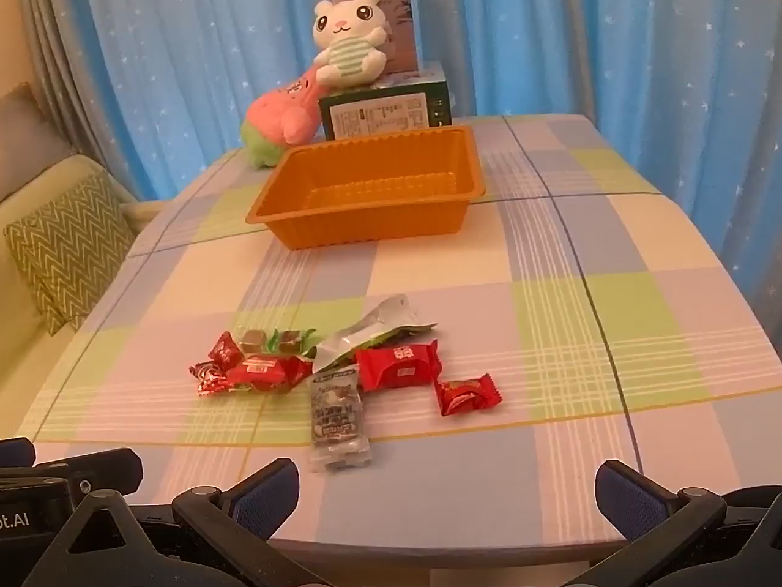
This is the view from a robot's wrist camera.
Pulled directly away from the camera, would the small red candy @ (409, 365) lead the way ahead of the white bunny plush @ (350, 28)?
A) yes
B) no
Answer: B)
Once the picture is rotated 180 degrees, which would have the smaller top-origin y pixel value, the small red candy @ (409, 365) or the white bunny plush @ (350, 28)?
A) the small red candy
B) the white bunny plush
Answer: A)
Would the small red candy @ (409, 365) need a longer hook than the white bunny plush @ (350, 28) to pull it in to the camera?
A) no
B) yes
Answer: A)
